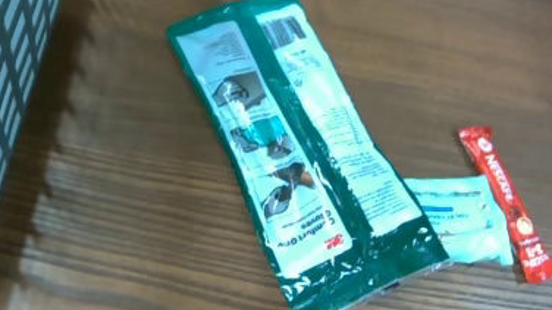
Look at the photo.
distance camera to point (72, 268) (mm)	347
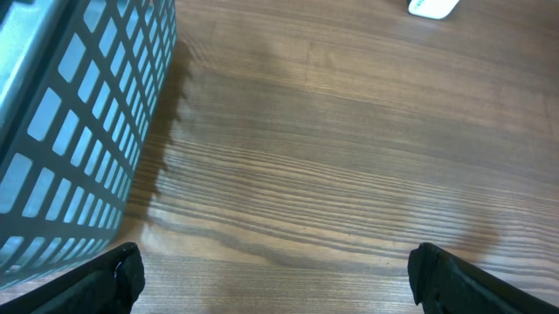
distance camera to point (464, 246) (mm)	412
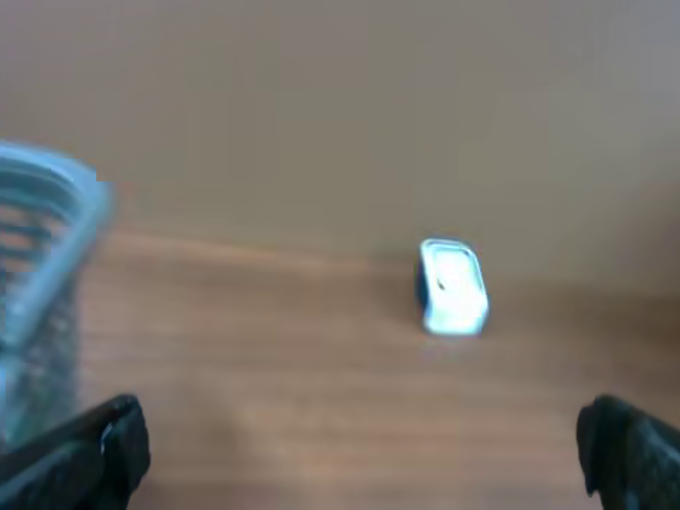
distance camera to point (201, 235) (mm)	727
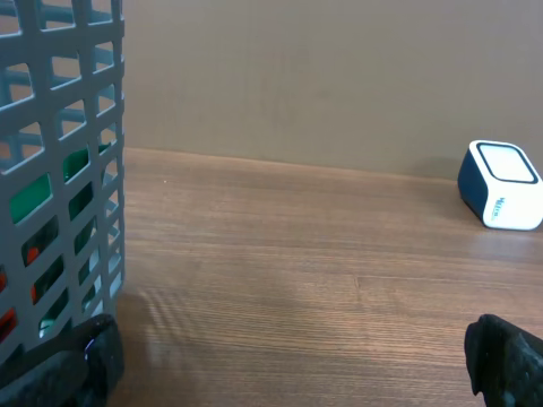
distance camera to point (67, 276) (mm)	210
